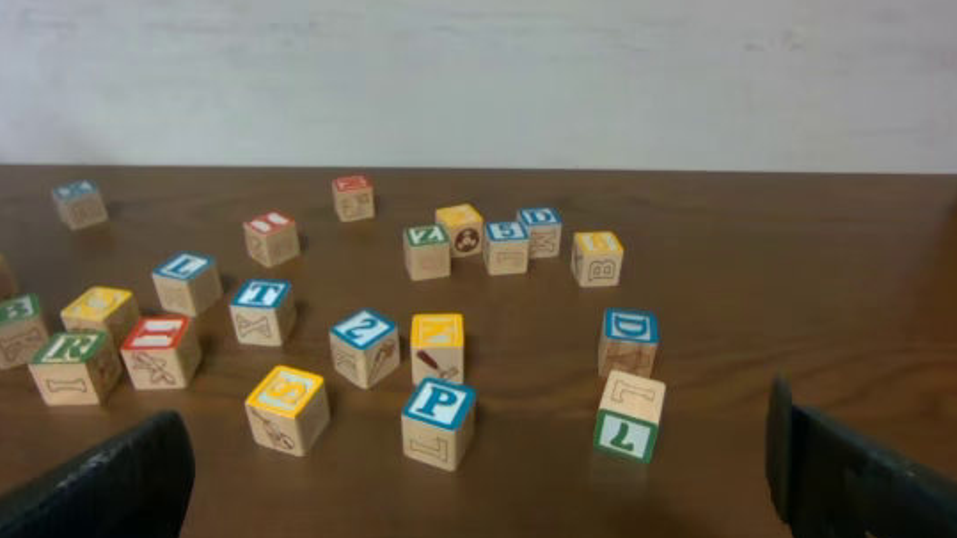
1. Suppose each object is pasted where the other one was. Is the yellow-faced cube located at (595,256) now to the left or right of the patterned cube located at (363,336)?
left
2. Turn this photo 90° to the right: does the patterned cube located at (363,336) end up above or below the yellow-faced cube located at (595,256)?
above
